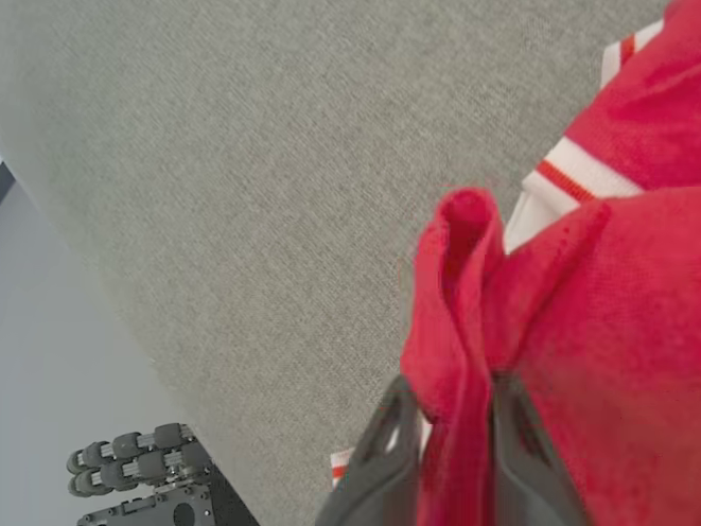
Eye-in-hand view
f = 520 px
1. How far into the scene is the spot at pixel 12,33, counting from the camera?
38.7 cm.
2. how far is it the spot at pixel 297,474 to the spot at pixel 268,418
About 2.5 cm apart.
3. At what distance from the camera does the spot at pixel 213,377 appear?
The spot at pixel 213,377 sits about 22.9 cm away.
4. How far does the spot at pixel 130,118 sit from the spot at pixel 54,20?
About 11.4 cm.
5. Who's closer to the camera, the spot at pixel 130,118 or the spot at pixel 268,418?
The spot at pixel 268,418 is nearer.
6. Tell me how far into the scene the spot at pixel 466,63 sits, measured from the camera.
The camera is 17.1 cm from the spot at pixel 466,63.
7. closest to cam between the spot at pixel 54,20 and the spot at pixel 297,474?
The spot at pixel 297,474 is closer.
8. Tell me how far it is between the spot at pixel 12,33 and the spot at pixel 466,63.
approx 33.5 cm
